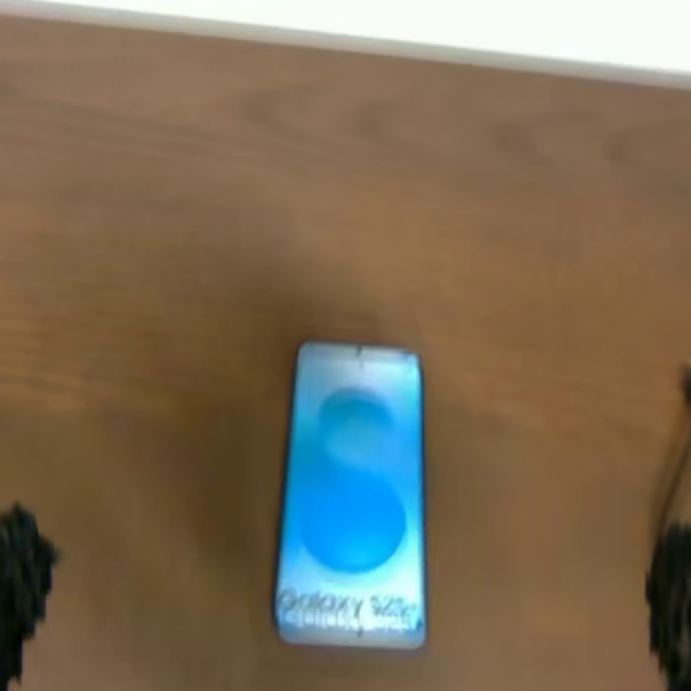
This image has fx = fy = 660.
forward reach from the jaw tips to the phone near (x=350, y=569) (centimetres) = 17
